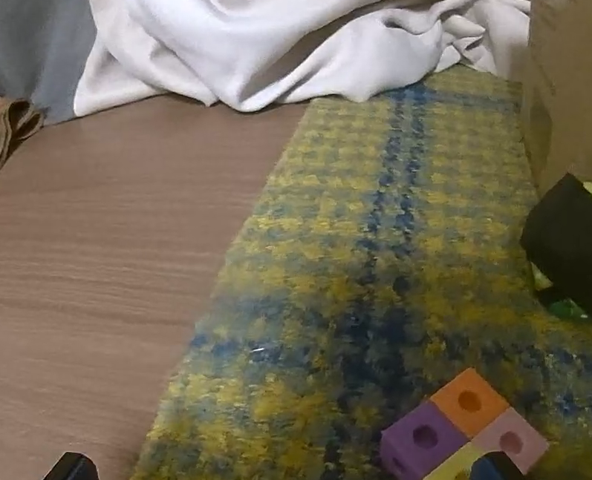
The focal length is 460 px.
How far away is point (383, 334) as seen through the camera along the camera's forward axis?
18.2cm

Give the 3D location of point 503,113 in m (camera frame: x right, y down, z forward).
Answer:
(0.168, -0.110, 0.341)

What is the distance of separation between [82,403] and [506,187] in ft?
0.844

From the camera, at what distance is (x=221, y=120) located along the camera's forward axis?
0.378 m

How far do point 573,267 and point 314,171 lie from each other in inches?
6.69

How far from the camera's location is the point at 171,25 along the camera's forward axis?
12.56 inches

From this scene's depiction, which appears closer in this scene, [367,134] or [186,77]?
[367,134]

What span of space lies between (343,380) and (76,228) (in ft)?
0.695

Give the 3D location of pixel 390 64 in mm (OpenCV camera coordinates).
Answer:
(79, -153, 367)

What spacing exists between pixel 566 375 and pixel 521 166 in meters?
0.163

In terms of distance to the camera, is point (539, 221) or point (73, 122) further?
point (73, 122)

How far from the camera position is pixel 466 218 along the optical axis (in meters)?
0.236

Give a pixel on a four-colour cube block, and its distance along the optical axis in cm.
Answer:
[464,439], 12.4 cm

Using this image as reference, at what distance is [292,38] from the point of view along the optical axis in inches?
13.59

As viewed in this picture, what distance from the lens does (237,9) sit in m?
0.342

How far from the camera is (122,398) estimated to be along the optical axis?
175mm

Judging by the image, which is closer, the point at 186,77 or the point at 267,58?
the point at 267,58

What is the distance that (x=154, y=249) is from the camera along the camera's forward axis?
0.823 ft
